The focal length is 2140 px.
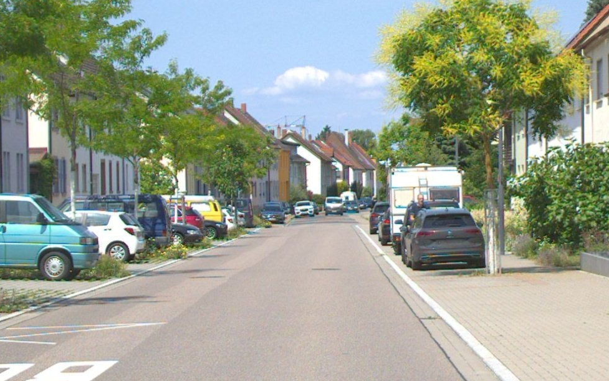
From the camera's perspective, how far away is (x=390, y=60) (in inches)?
1749

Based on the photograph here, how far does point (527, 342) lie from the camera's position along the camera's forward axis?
2356cm

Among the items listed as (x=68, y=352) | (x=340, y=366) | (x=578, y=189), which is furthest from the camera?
(x=578, y=189)

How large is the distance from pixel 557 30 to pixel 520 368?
24004mm

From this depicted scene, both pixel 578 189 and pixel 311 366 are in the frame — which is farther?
pixel 578 189

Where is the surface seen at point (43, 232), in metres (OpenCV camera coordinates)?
(-5.65, 0.92, 46.38)

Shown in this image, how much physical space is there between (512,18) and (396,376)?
24.8m

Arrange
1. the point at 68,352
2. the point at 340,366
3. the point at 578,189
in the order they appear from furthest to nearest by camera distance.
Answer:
the point at 578,189 > the point at 68,352 > the point at 340,366

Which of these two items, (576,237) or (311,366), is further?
(576,237)

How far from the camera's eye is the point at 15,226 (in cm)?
4645

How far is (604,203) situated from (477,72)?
11490 mm

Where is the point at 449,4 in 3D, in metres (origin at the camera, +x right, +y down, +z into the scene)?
(3.06, -3.90, 45.15)

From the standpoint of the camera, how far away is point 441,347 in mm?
23372

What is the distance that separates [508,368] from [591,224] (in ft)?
115

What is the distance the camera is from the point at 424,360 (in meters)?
21.2

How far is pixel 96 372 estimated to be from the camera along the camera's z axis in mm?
19993

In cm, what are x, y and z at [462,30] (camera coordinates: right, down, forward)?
(326, -327, 4412)

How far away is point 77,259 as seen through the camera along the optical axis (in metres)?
46.4

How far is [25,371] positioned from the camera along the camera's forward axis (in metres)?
20.2

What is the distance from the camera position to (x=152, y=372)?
19.9m

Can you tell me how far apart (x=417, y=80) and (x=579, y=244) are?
8.13 metres

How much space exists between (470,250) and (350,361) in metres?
29.0
